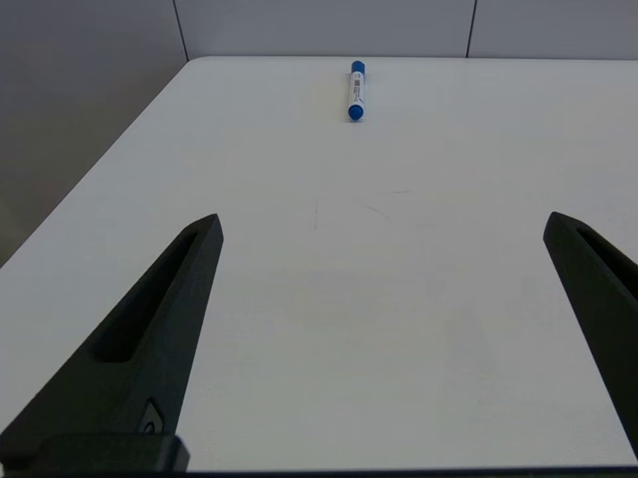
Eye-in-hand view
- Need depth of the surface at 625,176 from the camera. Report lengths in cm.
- 34.9 centimetres
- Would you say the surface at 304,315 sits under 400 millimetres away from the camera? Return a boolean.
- True
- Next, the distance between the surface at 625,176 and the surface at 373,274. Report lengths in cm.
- 25.5 centimetres
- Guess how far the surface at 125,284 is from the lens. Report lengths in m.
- 0.285 metres
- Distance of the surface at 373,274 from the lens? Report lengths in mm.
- 277 millimetres
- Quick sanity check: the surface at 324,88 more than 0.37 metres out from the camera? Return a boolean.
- True
